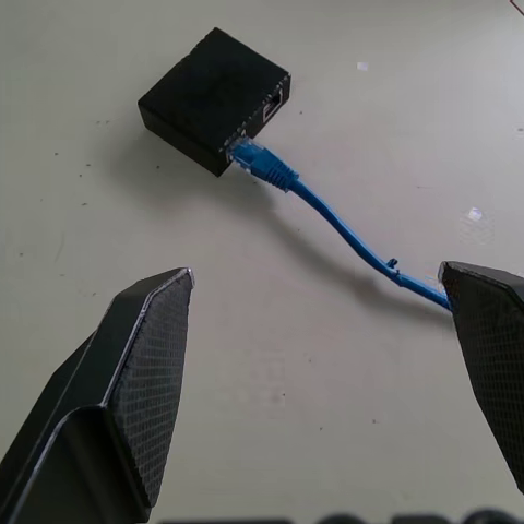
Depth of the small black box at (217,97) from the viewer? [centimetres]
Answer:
18.9 cm
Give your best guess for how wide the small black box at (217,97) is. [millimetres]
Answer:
58 mm
